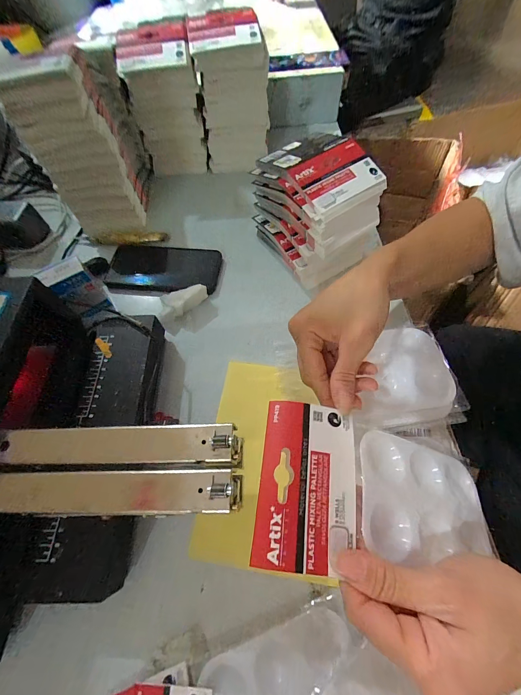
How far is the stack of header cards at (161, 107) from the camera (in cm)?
47.0
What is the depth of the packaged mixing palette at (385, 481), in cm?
20.0
